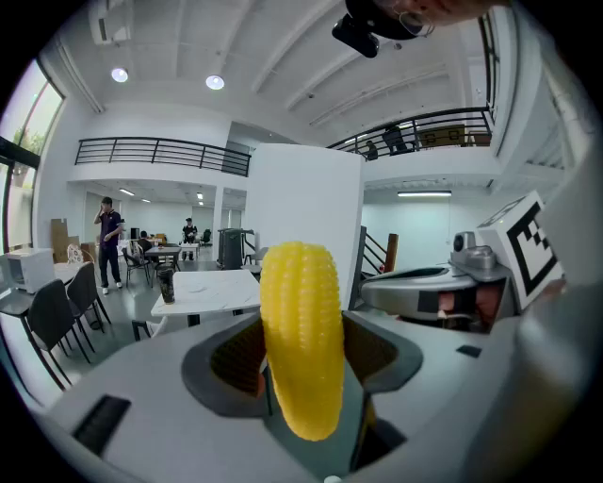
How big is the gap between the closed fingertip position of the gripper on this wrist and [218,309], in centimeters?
80.5

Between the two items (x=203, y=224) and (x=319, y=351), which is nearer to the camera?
(x=319, y=351)

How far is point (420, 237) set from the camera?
3088 mm

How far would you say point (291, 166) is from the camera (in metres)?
2.30

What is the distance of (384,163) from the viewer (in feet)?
8.12

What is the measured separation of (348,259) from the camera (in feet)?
4.75

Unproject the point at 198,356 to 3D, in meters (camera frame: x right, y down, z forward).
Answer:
(-0.057, 0.062, 0.054)

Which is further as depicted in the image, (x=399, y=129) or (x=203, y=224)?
(x=203, y=224)

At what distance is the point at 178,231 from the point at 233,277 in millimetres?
7994

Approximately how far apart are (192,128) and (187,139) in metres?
0.40

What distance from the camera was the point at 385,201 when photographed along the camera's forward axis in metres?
3.79

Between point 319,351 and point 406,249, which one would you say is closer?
point 319,351

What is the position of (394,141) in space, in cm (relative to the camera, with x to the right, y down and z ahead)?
(204.8, -222.6, 246.3)

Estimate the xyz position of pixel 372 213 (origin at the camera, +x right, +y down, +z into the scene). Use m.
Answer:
(2.188, -0.872, 4.134)

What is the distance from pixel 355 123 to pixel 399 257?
5928 millimetres

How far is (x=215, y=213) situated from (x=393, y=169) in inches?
188.80

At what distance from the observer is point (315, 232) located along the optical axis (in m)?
1.84

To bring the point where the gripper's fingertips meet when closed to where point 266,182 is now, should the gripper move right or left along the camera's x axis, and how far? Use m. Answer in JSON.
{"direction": "left", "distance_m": 0.848}

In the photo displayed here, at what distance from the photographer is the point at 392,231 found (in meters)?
3.69

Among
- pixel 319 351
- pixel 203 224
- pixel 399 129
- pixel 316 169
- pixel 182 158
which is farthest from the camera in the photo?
pixel 203 224

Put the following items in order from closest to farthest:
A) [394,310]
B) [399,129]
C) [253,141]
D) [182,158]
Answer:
[394,310]
[399,129]
[182,158]
[253,141]

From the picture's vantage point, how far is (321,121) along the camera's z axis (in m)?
5.13

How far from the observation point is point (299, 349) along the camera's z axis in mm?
86

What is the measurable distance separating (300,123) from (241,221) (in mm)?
6579

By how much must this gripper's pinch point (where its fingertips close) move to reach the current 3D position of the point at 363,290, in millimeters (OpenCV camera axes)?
(57, -2, 30)

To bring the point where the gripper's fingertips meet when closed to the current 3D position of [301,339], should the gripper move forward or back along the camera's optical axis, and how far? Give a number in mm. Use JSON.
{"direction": "back", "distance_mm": 24}

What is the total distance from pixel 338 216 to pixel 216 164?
440.9 cm
